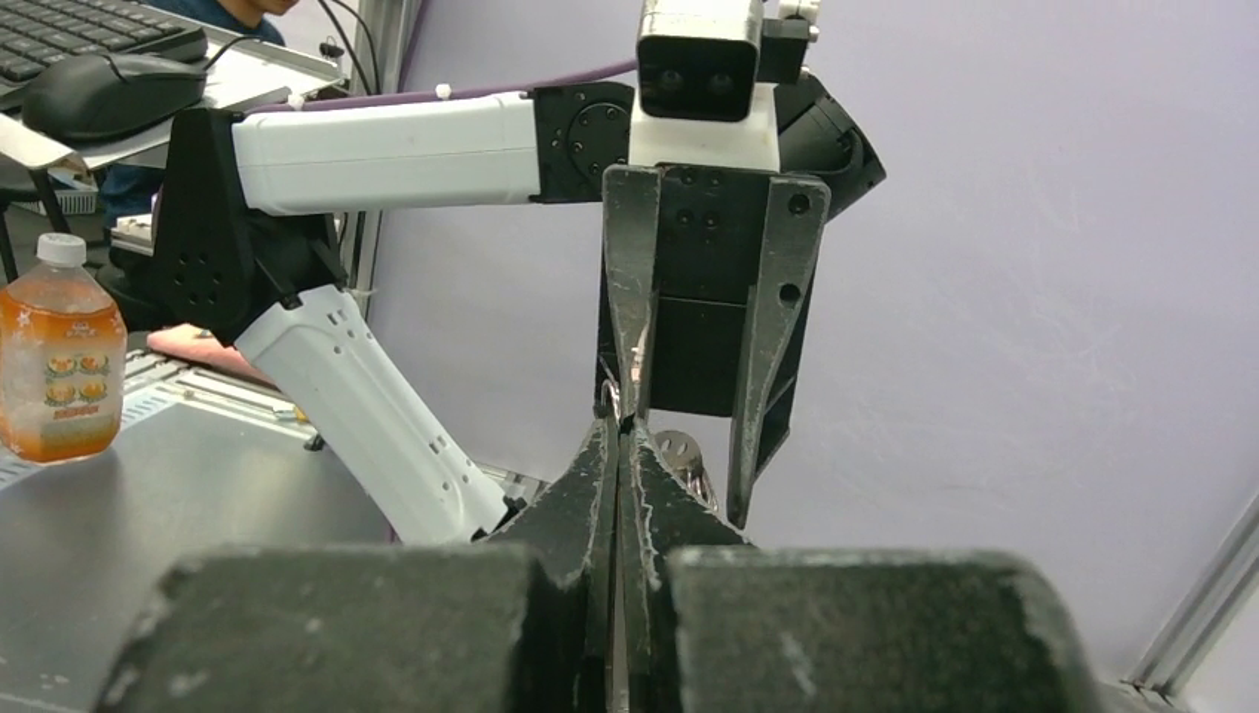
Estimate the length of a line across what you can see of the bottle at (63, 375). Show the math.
Physical size ≈ 19.9 cm
Opposite edges: (63, 235), (63, 461)
Size in the image = 461 − 235 = 226 px
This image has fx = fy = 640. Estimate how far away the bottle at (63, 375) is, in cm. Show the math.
Depth = focal length × physical size / size in the image = 640 × 19.9 / 226 = 56.4 cm
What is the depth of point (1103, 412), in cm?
67.9
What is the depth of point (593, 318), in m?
0.698
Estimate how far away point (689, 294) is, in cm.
25.0
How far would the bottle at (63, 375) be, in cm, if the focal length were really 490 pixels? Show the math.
Depth = focal length × physical size / size in the image = 490 × 19.9 / 226 = 43.1 cm
